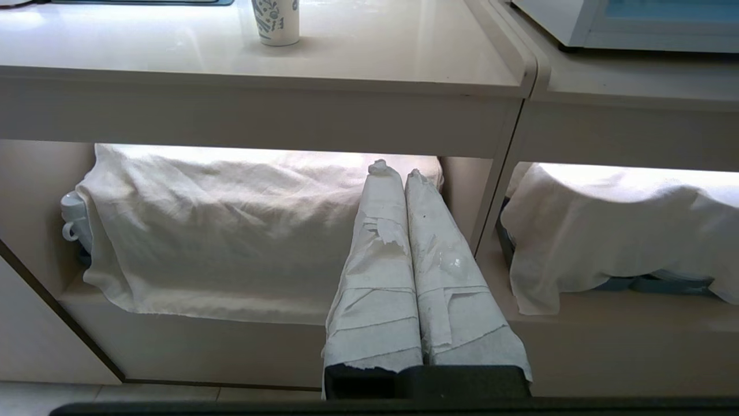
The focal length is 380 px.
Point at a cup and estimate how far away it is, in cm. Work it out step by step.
Location: (278, 18)
Edge pixels: (256, 23), (298, 23)
Span in pixels = 298 − 256 = 42 px
Physical span ≈ 5.4 cm
Depth = focal length × physical span ÷ span in pixels = 380 × 5.4 ÷ 42 = 48.9 cm
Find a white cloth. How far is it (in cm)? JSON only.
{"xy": [221, 221], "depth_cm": 74.5}
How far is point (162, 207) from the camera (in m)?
0.746
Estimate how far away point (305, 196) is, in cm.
74.7
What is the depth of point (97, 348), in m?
0.894
